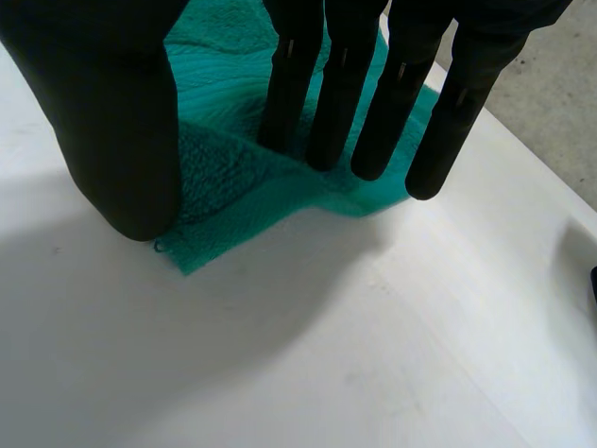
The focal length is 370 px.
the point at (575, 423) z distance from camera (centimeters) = 16.8
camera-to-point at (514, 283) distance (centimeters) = 22.5
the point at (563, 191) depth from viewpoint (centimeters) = 51.5
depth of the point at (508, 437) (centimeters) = 14.0
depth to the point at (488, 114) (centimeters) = 57.4
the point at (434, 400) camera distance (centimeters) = 13.1
